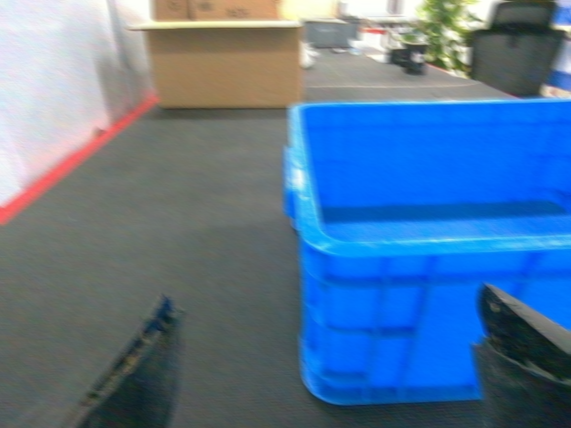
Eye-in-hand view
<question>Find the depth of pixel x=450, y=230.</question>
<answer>504mm.</answer>
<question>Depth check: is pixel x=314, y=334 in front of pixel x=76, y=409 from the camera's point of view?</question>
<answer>No.</answer>
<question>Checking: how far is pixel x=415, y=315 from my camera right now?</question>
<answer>246mm.</answer>
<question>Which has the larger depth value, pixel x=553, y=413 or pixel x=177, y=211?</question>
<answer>Pixel x=177, y=211.</answer>
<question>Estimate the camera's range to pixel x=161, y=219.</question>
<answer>566mm.</answer>
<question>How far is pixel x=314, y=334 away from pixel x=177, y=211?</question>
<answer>387mm.</answer>
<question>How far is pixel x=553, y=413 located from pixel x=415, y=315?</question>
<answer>174mm.</answer>
